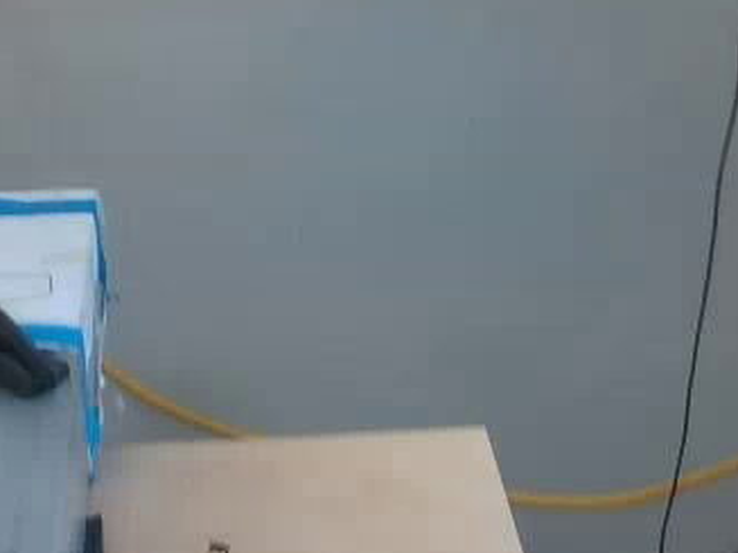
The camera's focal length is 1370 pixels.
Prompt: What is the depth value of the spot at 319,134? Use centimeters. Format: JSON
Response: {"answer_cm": 129.1}

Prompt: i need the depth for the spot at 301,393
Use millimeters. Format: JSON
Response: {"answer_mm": 1413}

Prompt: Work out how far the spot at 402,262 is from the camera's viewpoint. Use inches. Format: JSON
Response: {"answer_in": 53.5}

